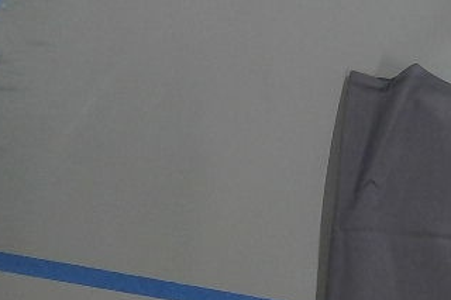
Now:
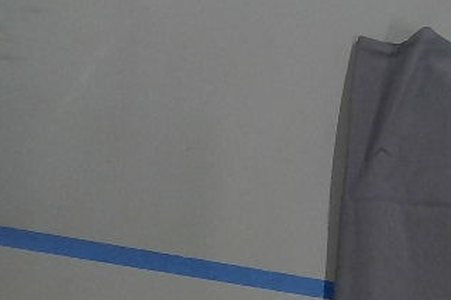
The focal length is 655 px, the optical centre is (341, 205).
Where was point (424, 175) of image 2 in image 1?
[412, 206]
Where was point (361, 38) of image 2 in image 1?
[353, 73]
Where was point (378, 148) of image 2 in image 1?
[368, 179]
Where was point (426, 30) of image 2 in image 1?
[415, 66]
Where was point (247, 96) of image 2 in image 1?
[242, 128]
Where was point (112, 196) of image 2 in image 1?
[110, 224]
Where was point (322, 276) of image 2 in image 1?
out of view
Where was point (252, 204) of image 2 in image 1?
[246, 233]
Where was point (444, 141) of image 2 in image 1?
[432, 173]
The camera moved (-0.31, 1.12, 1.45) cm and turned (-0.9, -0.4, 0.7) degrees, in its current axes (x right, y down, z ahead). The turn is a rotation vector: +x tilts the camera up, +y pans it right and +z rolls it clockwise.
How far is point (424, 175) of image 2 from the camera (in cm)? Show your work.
Same point in image 1: (412, 206)
Lens distortion: small
Corrected for the turn = (412, 206) rotated by (0.9, 0.4, -0.7) degrees = (417, 195)
Parallax in y = 195 - 175 = 20 px
Pixels from centre = 195 - 205 = -10 px
Depth = (focal length * move down - pixels from centre * move ahead) / parallax = (655 * 1.12 - (-10) * 1.45) / 20 = (733.6 - (-14.5)) / 20 = 748.1 / 20 = 37.4 cm
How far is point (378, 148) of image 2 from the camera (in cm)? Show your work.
Same point in image 1: (368, 179)
Lens distortion: small
Corrected for the turn = (368, 179) rotated by (0.9, 0.4, -0.7) degrees = (372, 168)
Parallax in y = 168 - 148 = 20 px
Pixels from centre = 168 - 205 = -37 px
Depth = (focal length * move down - pixels from centre * move ahead) / parallax = (655 * 1.12 - (-37) * 1.45) / 20 = (733.6 - (-53.65)) / 20 = 787.25 / 20 = 39.4 cm
